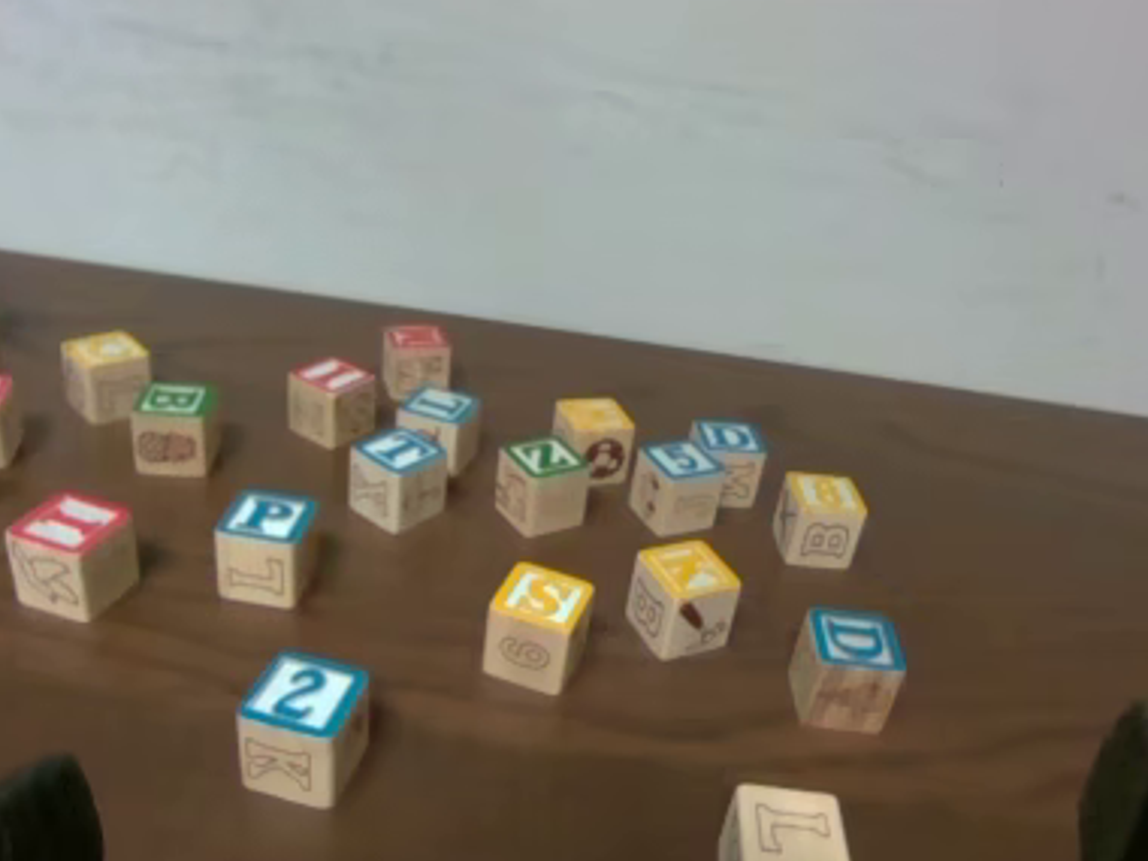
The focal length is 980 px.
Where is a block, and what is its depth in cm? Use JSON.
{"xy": [306, 705], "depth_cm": 28.3}
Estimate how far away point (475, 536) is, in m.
0.42
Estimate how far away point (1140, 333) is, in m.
0.60
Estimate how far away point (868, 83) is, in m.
0.54
